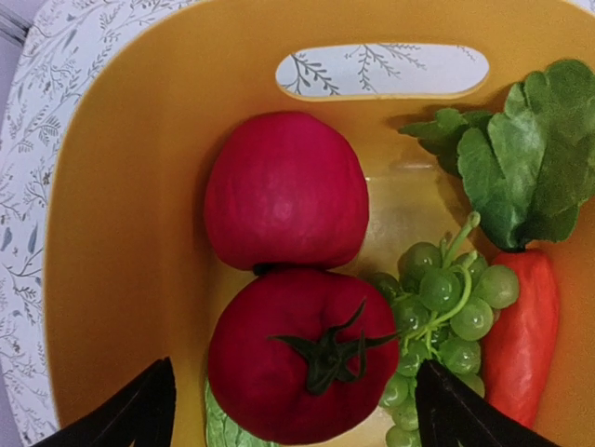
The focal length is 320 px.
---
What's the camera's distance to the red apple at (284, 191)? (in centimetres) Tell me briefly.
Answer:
Roughly 11.3cm.
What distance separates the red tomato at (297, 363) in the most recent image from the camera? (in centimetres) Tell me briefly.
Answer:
It's about 10.0cm away.
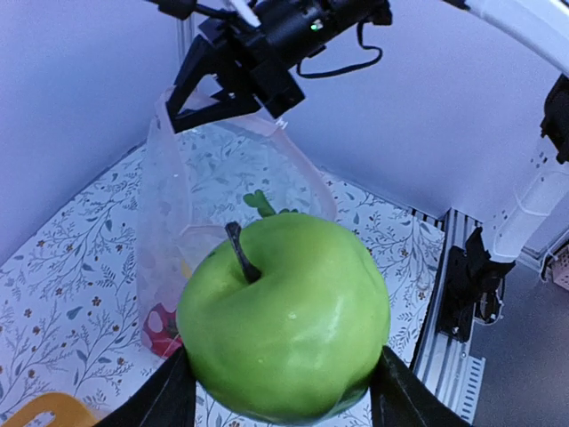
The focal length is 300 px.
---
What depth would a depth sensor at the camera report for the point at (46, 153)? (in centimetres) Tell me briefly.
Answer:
Around 46.1cm.
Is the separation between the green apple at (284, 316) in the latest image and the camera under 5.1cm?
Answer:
No.
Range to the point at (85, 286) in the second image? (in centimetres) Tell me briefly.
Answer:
42.4cm from the camera.
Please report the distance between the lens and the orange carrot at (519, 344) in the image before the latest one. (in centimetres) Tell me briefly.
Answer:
11.4cm or so.
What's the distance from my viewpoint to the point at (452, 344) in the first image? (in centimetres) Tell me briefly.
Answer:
I'd estimate 13.2cm.
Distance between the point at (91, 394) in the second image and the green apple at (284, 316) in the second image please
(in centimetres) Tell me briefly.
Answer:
That's roughly 43.3cm.
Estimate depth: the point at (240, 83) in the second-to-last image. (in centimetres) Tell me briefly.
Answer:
Depth: 11.2cm.
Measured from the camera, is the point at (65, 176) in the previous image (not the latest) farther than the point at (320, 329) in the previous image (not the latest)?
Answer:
No.
